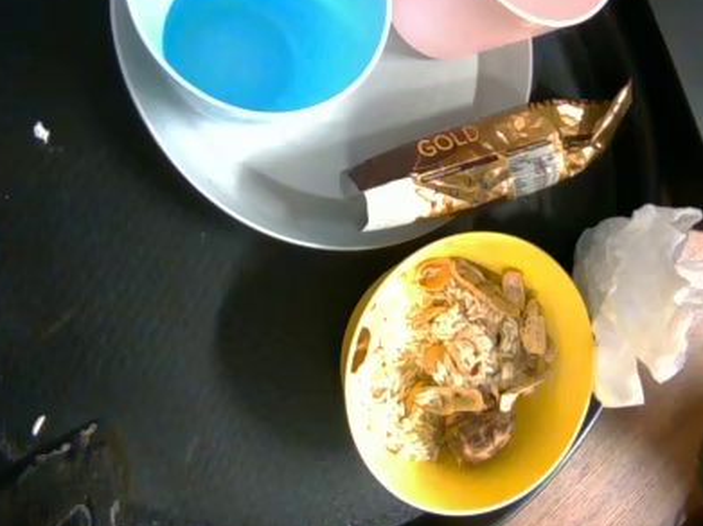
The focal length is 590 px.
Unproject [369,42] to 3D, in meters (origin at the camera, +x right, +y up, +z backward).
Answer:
(0.006, 0.072, -0.189)

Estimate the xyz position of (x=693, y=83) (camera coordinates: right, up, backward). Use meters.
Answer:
(0.215, 0.113, -0.340)

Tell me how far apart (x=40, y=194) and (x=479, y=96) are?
0.200m

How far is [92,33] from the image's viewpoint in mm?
241

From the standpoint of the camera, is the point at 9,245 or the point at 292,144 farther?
the point at 292,144

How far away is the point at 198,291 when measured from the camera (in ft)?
0.847

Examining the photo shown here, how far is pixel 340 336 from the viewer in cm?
27.8

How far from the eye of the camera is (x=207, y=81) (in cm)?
24.6

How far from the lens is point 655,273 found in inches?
9.66

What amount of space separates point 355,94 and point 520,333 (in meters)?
0.139

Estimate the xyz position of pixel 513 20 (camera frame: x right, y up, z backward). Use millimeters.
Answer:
(58, 87, -201)

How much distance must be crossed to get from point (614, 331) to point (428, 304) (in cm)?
8.6

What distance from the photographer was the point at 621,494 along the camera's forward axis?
33.6cm

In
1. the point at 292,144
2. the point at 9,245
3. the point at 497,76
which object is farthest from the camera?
the point at 497,76

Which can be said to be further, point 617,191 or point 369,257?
point 617,191

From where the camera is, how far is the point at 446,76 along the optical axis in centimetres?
28.5

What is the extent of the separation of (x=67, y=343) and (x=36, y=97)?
0.096 meters

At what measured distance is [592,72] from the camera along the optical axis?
12.28 inches

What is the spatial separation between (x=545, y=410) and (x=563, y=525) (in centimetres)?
10.0

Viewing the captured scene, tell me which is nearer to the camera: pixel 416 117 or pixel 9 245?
pixel 9 245

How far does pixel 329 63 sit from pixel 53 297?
0.463 ft

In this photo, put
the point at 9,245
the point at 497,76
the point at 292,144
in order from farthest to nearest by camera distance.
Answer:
the point at 497,76 → the point at 292,144 → the point at 9,245

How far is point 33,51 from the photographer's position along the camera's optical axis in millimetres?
235
